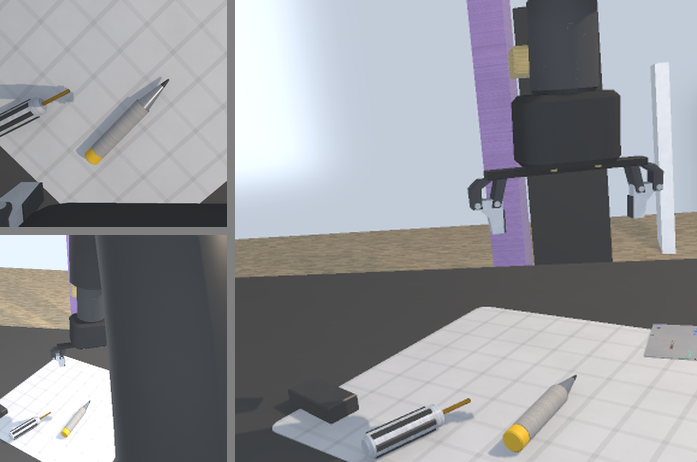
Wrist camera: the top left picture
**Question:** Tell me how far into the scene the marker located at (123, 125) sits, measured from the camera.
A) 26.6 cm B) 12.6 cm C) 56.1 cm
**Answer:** A

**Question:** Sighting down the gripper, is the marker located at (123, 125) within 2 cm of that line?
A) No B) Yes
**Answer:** A

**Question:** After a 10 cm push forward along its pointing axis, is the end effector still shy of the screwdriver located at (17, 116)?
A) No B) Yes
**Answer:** B

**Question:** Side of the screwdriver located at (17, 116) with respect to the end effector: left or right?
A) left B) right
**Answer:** A

